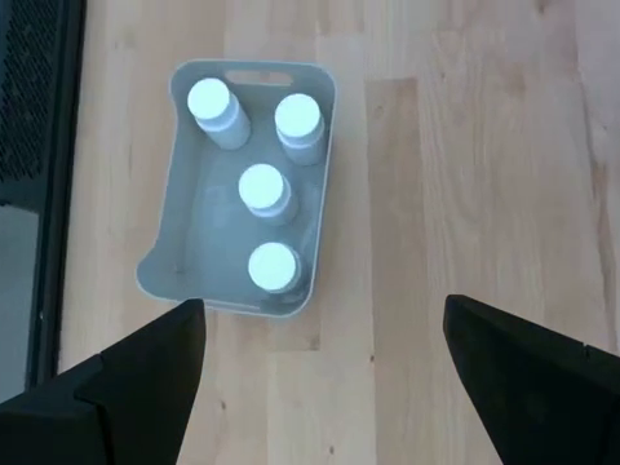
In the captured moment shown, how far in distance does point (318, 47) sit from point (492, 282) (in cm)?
27.4

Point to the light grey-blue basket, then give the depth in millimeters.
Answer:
(206, 246), 391 millimeters

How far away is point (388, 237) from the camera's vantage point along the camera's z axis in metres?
0.379

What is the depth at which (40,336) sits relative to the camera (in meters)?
0.374

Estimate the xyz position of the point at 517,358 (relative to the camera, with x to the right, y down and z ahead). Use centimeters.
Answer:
(3.8, 2.3, 7.9)

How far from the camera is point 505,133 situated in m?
0.384

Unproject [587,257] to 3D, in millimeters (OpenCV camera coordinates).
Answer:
(231, 21, 361)

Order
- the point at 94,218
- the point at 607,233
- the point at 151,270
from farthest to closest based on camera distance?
1. the point at 94,218
2. the point at 607,233
3. the point at 151,270

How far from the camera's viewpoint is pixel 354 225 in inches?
15.08

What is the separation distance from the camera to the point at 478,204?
1.234 ft

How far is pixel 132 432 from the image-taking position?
0.214 feet

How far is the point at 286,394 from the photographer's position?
0.364 metres

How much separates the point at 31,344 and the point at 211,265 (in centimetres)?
18.6

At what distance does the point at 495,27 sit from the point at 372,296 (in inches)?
10.87

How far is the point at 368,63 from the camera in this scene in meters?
0.406

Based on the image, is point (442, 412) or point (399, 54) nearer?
point (442, 412)

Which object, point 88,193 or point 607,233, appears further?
point 88,193

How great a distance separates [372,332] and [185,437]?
0.192 meters
